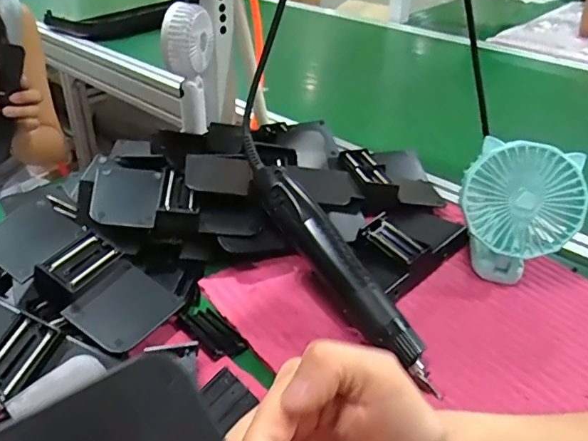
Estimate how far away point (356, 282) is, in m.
0.419
